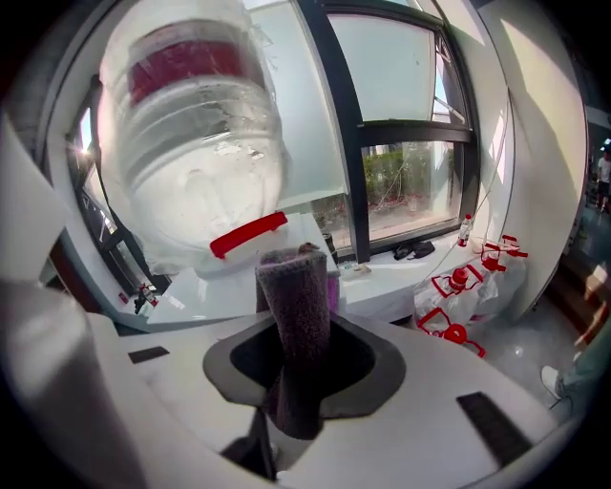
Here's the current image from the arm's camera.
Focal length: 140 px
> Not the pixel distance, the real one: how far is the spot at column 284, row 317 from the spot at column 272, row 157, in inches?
6.5 inches
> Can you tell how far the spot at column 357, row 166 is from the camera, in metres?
0.589 metres
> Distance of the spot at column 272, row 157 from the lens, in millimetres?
154 millimetres
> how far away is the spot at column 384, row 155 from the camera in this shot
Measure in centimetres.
70.3 centimetres
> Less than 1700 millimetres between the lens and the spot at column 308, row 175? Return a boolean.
True
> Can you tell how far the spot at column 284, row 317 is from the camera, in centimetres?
7.1 centimetres
